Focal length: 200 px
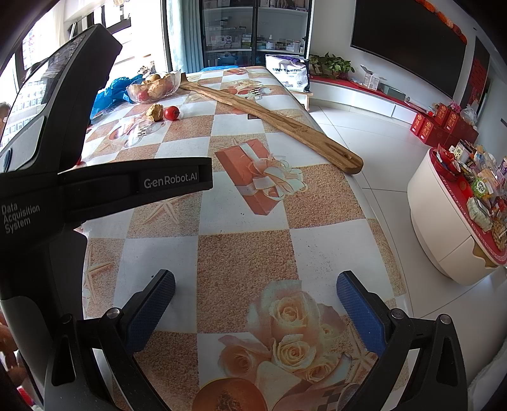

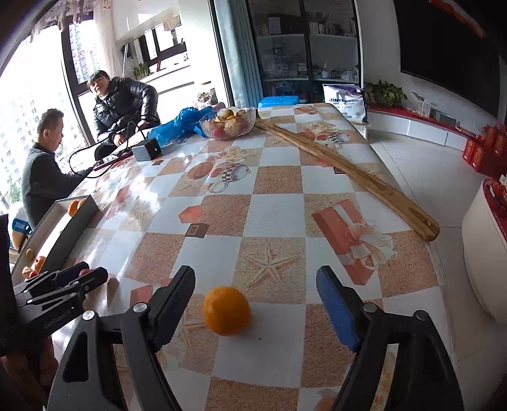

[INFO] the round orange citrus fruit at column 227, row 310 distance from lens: 115 millimetres
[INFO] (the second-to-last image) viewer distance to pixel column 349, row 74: 1483 millimetres
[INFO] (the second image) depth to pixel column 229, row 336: 125 millimetres
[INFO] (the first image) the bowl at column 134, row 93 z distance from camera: 277 millimetres
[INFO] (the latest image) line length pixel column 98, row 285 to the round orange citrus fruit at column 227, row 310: 155 millimetres
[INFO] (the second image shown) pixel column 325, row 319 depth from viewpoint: 124 millimetres
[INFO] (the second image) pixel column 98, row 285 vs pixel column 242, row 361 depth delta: 40 millimetres
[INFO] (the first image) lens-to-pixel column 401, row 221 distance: 823 millimetres
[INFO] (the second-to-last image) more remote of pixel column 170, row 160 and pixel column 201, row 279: Pixel column 201, row 279
